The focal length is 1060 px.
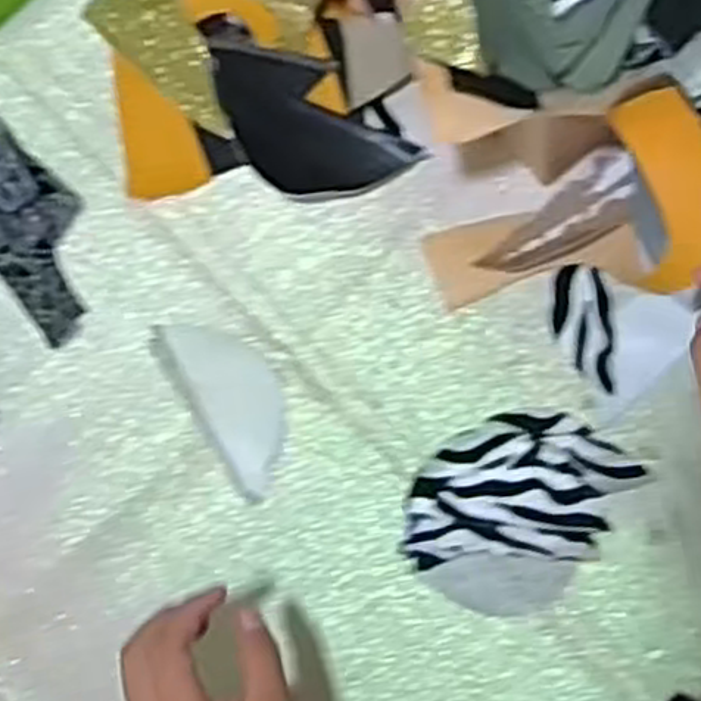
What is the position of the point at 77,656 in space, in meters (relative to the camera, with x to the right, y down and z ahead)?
(-0.164, 0.186, 0.657)

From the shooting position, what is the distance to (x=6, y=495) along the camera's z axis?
2.210 feet

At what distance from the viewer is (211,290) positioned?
26.44 inches

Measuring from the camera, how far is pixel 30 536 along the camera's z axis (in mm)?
671

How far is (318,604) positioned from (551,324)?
21.9 centimetres

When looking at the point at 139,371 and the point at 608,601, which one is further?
the point at 139,371

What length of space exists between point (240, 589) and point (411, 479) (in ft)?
0.391

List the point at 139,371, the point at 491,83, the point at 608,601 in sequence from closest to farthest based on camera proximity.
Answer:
1. the point at 491,83
2. the point at 608,601
3. the point at 139,371

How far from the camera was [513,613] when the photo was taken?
611 millimetres

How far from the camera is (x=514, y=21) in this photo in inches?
21.20

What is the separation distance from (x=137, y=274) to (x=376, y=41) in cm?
20.3

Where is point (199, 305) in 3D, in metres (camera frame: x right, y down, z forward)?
(-0.090, -0.026, 0.670)

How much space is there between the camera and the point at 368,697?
24.22 inches

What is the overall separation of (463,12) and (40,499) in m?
0.380

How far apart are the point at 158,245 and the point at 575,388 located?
270 mm

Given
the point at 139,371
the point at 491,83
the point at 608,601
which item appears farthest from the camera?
the point at 139,371

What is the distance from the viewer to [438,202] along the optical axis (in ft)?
2.212

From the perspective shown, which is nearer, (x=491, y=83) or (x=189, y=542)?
(x=491, y=83)

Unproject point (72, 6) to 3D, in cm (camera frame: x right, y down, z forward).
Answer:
(-17.2, -21.5, 72.5)

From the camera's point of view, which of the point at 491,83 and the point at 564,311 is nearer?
the point at 491,83

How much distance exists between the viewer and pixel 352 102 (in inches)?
26.31

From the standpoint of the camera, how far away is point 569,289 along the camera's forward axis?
642mm

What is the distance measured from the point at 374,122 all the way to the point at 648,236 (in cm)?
18.4
